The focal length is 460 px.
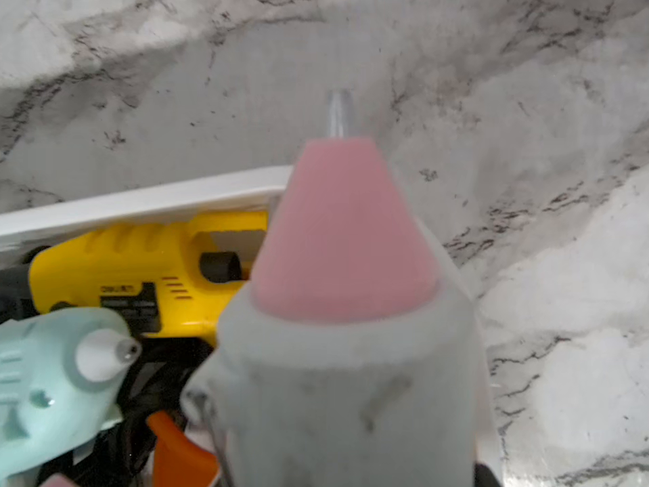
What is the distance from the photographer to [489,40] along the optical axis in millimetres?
158

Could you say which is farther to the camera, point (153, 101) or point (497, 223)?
point (153, 101)

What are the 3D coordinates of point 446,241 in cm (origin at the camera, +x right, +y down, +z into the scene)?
(4.7, -0.1, 17.0)

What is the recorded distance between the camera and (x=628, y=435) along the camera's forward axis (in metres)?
0.158

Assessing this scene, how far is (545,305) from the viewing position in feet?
0.532

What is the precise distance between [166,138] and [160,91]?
1.8 cm

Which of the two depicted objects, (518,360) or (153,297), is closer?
(153,297)

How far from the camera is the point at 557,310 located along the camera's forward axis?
161mm

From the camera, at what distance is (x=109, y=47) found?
0.202 m

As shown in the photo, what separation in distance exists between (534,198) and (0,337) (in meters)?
0.176

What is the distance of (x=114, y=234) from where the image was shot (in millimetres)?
151

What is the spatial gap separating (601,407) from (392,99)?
5.16 inches

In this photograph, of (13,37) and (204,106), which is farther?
(13,37)

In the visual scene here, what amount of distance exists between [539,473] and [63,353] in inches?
6.60

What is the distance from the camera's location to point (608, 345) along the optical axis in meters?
0.157

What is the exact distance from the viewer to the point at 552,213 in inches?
6.22

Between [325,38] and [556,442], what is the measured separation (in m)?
0.168

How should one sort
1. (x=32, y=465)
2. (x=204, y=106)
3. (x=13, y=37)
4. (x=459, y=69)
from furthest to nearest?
(x=13, y=37)
(x=204, y=106)
(x=459, y=69)
(x=32, y=465)

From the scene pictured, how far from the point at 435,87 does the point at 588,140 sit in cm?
5.6

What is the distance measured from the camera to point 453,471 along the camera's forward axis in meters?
0.062

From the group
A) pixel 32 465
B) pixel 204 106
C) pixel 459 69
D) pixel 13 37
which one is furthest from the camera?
pixel 13 37

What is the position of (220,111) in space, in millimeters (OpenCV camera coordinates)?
(-42, -51, 191)

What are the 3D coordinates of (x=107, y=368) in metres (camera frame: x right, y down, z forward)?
(-0.061, 0.033, 0.134)
